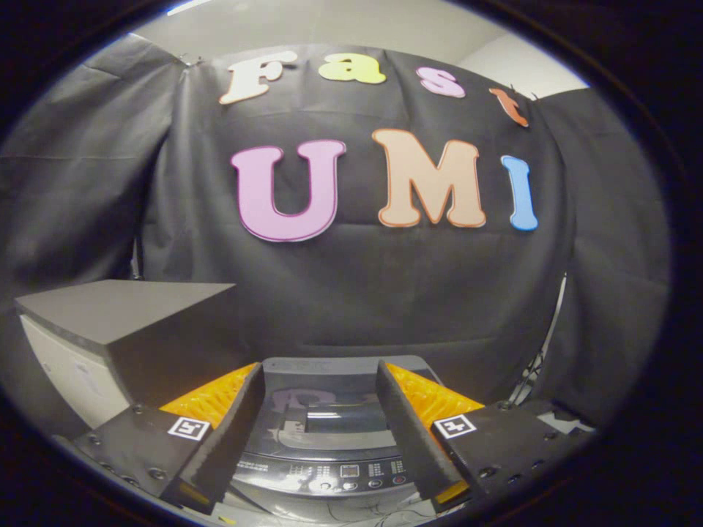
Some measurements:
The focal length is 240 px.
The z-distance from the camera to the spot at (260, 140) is 0.52 meters.
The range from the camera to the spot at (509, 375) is 0.66 meters.
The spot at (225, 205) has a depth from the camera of 0.53 meters.
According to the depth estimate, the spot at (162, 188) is 0.49 meters from the camera.
